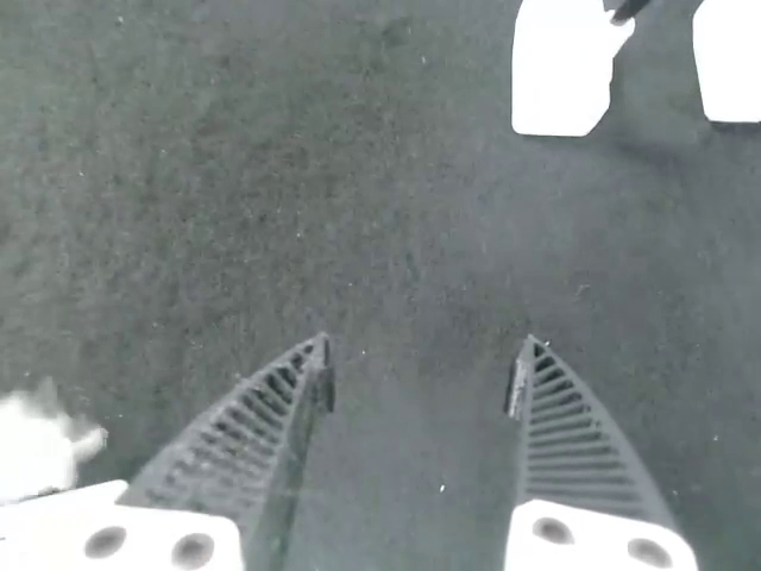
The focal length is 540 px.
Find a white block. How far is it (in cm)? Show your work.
Position in the image: (566, 44)
Edges: (513, 68), (612, 68)
Size in the image = 612 − 513 = 99 px
Real size ≈ 3.6 cm
Distance = focal length × real size ÷ size in the image = 540 × 3.6 ÷ 99 = 19.6 cm
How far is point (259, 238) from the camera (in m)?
0.196
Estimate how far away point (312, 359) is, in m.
0.120
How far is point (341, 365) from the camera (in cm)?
18.3
